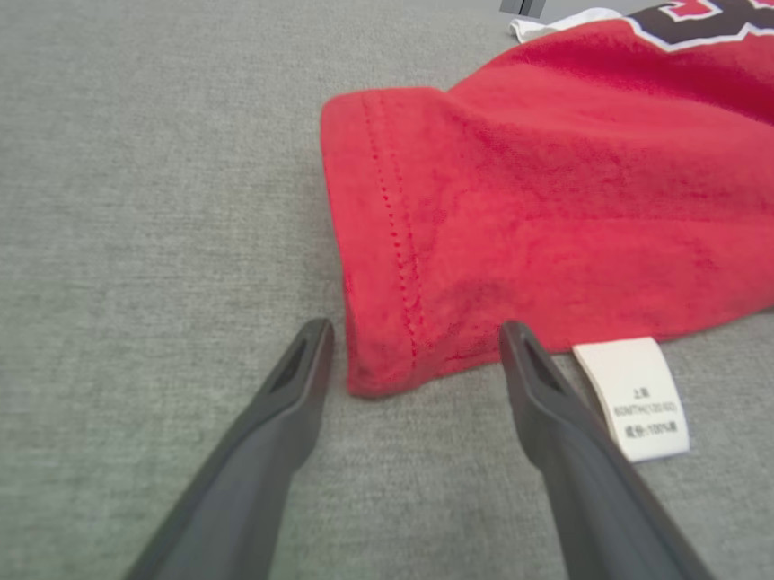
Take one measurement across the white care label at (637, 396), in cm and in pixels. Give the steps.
Real span ≈ 3.2 cm
Edge pixels: (612, 341), (665, 456)
Span in the image = √((665 - 612)² + (456 - 341)²) = 127 px
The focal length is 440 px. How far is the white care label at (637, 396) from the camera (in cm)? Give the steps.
Depth = focal length × real span / span in the image = 440 × 3.2 / 127 = 11.1 cm
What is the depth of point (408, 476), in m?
0.098
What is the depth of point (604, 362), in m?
0.119
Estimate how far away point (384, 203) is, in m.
0.109
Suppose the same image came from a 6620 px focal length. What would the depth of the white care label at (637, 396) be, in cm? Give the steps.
Depth = focal length × real span / span in the image = 6620 × 3.2 / 127 = 166.8 cm
